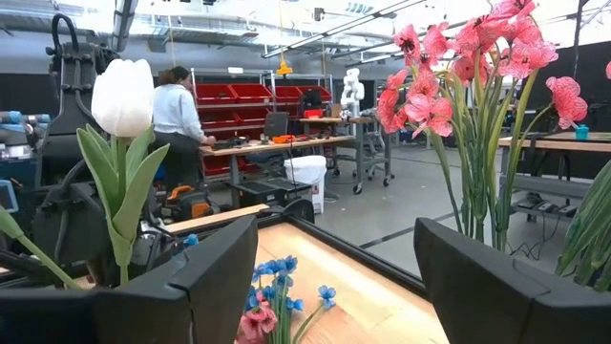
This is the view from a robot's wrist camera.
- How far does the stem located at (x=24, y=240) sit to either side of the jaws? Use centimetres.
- Relative to the jaws, the side-to-side position of the stem located at (x=24, y=240) is 21.7 cm left.
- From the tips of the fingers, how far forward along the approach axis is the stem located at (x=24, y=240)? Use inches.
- Along where the gripper points, the separation between its tips and the stem located at (x=24, y=240) is 3.8 in.
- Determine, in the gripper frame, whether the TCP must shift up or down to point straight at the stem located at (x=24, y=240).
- In the tool frame, pointing straight at the stem located at (x=24, y=240) requires the gripper to move down.
